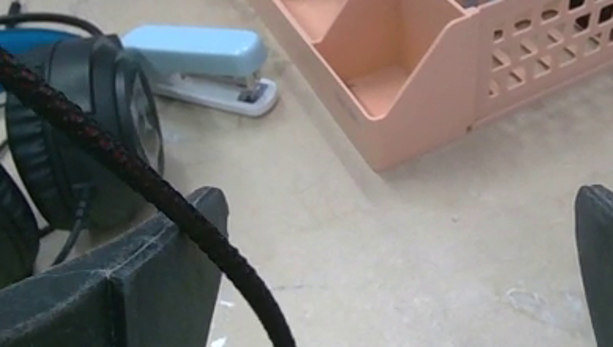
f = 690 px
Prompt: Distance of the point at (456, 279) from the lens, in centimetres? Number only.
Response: 34.8

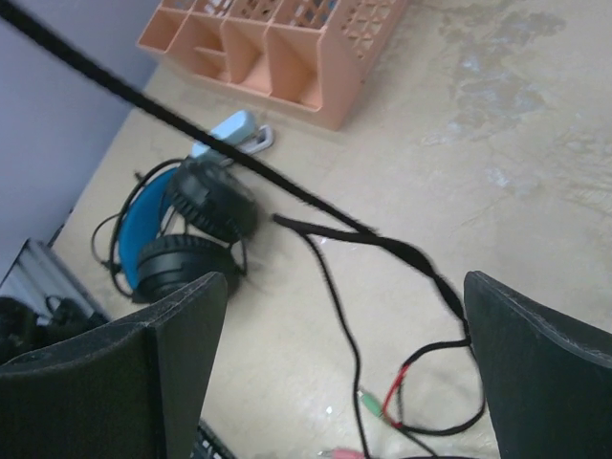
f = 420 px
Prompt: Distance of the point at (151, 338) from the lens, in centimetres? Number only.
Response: 9.6

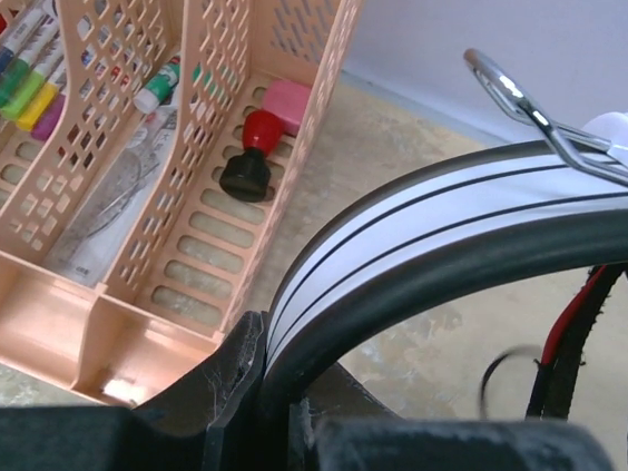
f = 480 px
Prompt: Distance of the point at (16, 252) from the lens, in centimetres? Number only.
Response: 33.2

